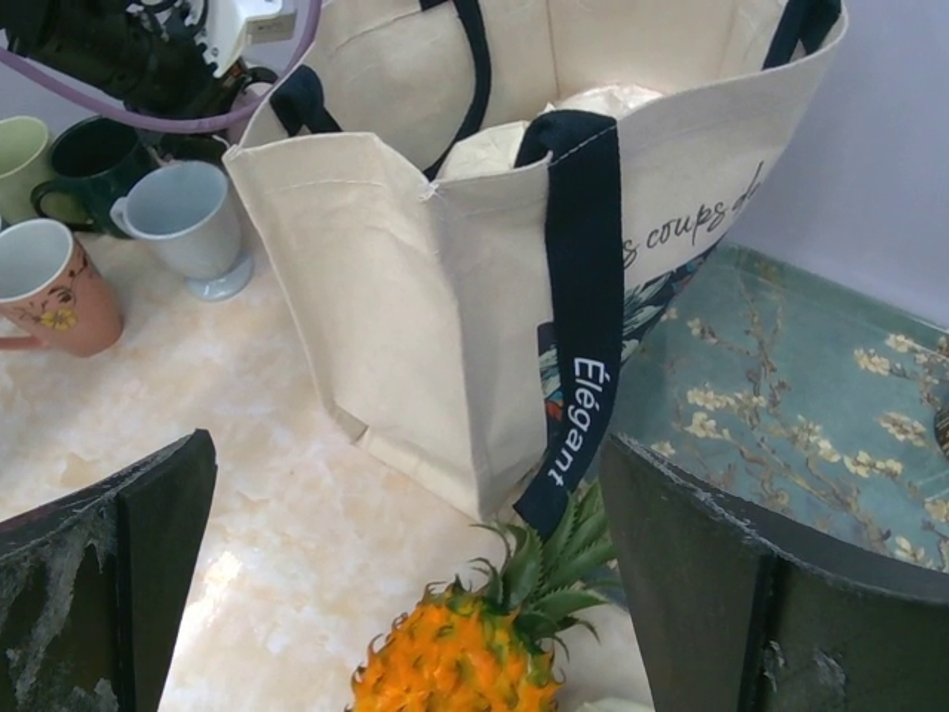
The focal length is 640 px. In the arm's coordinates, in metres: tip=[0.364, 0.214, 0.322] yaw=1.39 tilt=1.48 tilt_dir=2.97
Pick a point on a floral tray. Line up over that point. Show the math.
Floral tray: pixel (788, 381)
Going straight down, the gripper lands at: (455, 638)
Gap right in the image ≈ 0.247 m
Gap up in the image ≈ 0.187 m
Image right, in the arm's axes = (cos(yaw), sin(yaw)) = (cos(1.39), sin(1.39)) = (0.180, 0.984)
Image up, in the arm's axes = (-sin(yaw), cos(yaw)) = (-0.984, 0.180)
Move = gap right × image right + gap up × image up = 0.247 × (0.180, 0.984) + 0.187 × (-0.984, 0.180) = (-0.140, 0.277) m
Goal = tip + move = (0.364, 0.214) + (-0.140, 0.277) = (0.224, 0.491) m
Distance to move = √((-0.140)² + 0.277²) = 0.310 m
Lined up already (within 0.02 m)? 0.310 ≥ 0.02, so no
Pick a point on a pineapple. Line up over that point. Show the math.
Pineapple: pixel (464, 656)
Going straight down, the gripper lands at: (455, 638)
Gap right in the image ≈ 0.005 m
Gap up in the image ≈ -0.008 m
Image right, in the arm's axes = (cos(yaw), sin(yaw)) = (cos(1.39), sin(1.39)) = (0.180, 0.984)
Image up, in the arm's axes = (-sin(yaw), cos(yaw)) = (-0.984, 0.180)
Move = gap right × image right + gap up × image up = 0.005 × (0.180, 0.984) + (-0.008) × (-0.984, 0.180) = (0.009, 0.003) m
Goal = tip + move = (0.364, 0.214) + (0.009, 0.003) = (0.373, 0.217) m
Distance to move = √(0.009² + 0.003²) = 0.009 m
Lined up already (within 0.02 m)? 0.009 < 0.02, so yes
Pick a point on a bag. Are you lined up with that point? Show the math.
Bag: pixel (487, 252)
Going straight down, the gripper lands at: (455, 638)
Gap right in the image ≈ 0.026 m
Gap up in the image ≈ 0.141 m
Image right, in the arm's axes = (cos(yaw), sin(yaw)) = (cos(1.39), sin(1.39)) = (0.180, 0.984)
Image up, in the arm's axes = (-sin(yaw), cos(yaw)) = (-0.984, 0.180)
Move = gap right × image right + gap up × image up = 0.026 × (0.180, 0.984) + 0.141 × (-0.984, 0.180) = (-0.134, 0.051) m
Goal = tip + move = (0.364, 0.214) + (-0.134, 0.051) = (0.230, 0.265) m
Distance to move = √((-0.134)² + 0.051²) = 0.143 m
Lined up (within 0.02 m)? 0.143 ≥ 0.02, so no
